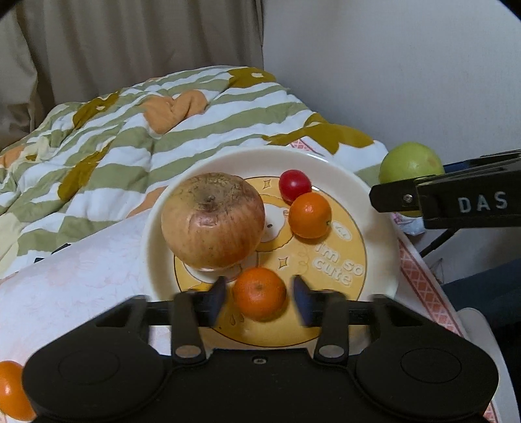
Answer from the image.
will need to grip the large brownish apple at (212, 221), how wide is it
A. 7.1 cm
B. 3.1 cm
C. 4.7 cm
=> A
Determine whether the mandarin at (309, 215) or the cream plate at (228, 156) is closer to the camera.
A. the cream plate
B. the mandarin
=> B
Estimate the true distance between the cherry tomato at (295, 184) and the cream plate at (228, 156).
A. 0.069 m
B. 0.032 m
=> A
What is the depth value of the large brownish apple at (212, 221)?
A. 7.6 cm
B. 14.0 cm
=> B
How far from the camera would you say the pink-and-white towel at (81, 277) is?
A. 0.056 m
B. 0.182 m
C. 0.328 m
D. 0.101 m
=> B
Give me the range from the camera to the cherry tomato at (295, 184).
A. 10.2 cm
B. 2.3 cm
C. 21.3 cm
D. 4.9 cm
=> C
